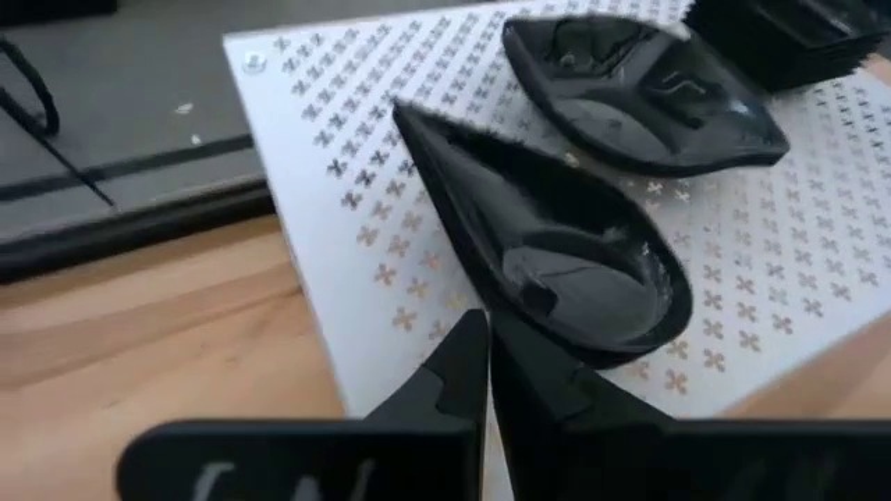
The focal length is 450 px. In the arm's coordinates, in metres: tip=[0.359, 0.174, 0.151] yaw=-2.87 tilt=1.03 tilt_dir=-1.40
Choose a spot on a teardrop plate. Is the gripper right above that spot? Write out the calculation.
Teardrop plate: at (542, 228)
Spot straight below the gripper: (474, 368)
Offset right in the picture ~ 0.016 m
Offset up in the picture ~ 0.032 m
Picture right, in the arm's axes = (cos(yaw), sin(yaw)) = (cos(-2.87), sin(-2.87)) = (-0.963, -0.268)
Picture up, in the arm's axes = (-sin(yaw), cos(yaw)) = (0.268, -0.963)
Move = offset right * picture right + offset up * picture up = 0.016 * (-0.963, -0.268) + 0.032 * (0.268, -0.963) = (-0.007, -0.035) m
Goal = tip + move = (0.359, 0.174) + (-0.007, -0.035) = (0.352, 0.139) m
Length of the move = sqrt((-0.007)**2 + (-0.035)**2) = 0.036 m
Lined up (within 0.02 m)? 0.036 >= 0.02, so no
